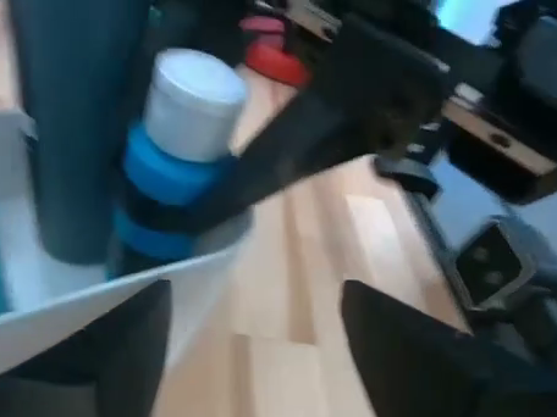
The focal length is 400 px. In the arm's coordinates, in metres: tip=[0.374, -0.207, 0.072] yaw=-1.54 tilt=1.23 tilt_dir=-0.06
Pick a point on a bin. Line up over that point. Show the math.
Bin: pixel (80, 304)
Going straight down, the gripper lands at: (206, 415)
Offset right in the picture ≈ -0.047 m
Offset up in the picture ≈ -0.011 m, ignoring height (the point only appears above the landing spot because of the viewpoint)
Picture right, in the arm's axes = (cos(yaw), sin(yaw)) = (cos(-1.54), sin(-1.54)) = (0.031, -1.000)
Picture up, in the arm's axes = (-sin(yaw), cos(yaw)) = (1.000, 0.031)
Move = offset right × picture right + offset up × picture up = -0.047 × (0.031, -1.000) + (-0.011) × (1.000, 0.031) = (-0.012, 0.047) m
Goal = tip + move = (0.374, -0.207) + (-0.012, 0.047) = (0.362, -0.160) m
Length of the move = √((-0.012)² + 0.047²) = 0.049 m
Already lined up (within 0.02 m)? 0.049 ≥ 0.02, so no
